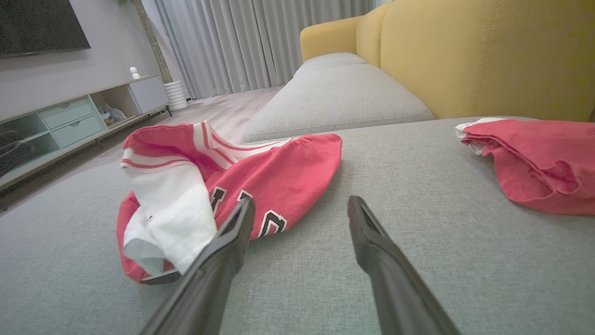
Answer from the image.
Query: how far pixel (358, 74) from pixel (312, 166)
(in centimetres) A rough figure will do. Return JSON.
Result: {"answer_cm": 97}
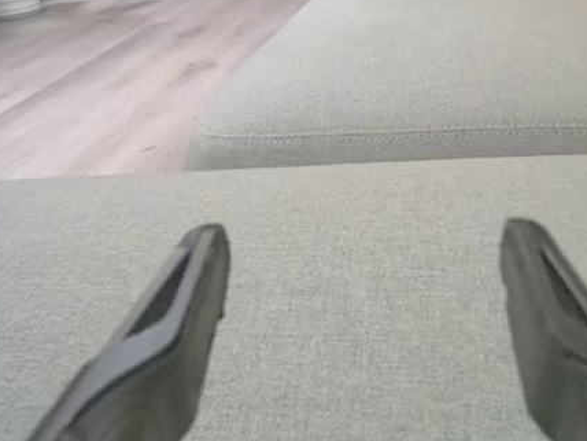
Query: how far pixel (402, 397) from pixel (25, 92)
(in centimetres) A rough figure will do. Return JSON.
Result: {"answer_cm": 214}
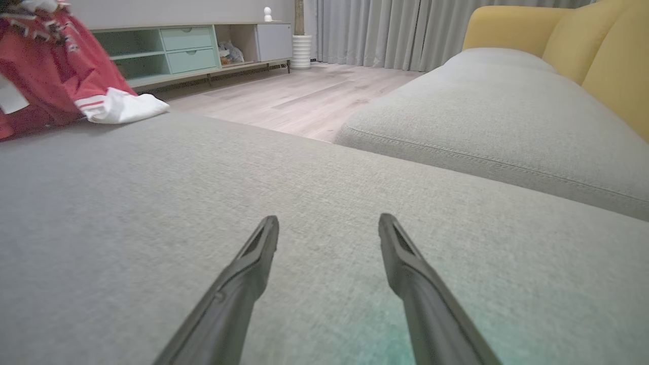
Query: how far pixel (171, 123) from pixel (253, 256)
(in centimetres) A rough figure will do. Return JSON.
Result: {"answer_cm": 34}
